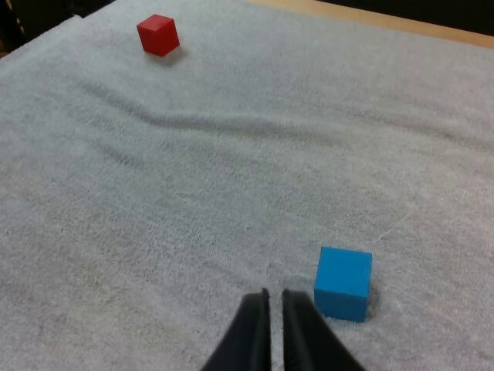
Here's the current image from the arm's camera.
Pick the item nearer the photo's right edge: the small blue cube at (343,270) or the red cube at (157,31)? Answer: the small blue cube
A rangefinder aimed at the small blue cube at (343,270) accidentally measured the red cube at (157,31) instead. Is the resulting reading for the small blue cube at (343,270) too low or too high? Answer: too high
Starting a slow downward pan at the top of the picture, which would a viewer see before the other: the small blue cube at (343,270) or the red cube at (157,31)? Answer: the red cube
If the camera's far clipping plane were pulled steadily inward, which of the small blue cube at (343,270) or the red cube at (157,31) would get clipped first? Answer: the red cube
